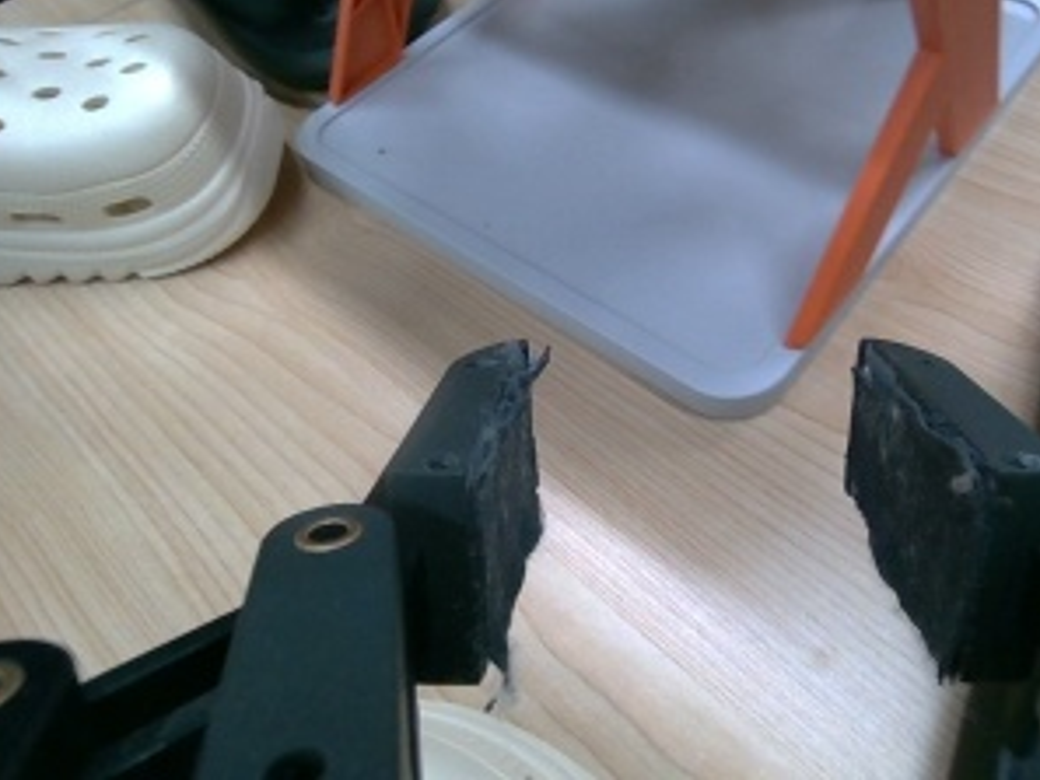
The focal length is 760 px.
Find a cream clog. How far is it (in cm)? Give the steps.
Pixel: (89, 138)
Opposite edges: (87, 26), (87, 278)
Apparent size = 278 - 26 = 252 px
Physical size ≈ 9.5 cm
Depth = focal length · physical size / apparent size = 760 · 9.5 / 252 = 28.7 cm
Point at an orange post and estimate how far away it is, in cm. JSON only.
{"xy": [947, 103], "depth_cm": 22.9}
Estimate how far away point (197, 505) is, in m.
0.24
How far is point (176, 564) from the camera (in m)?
0.23
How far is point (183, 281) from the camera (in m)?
0.30
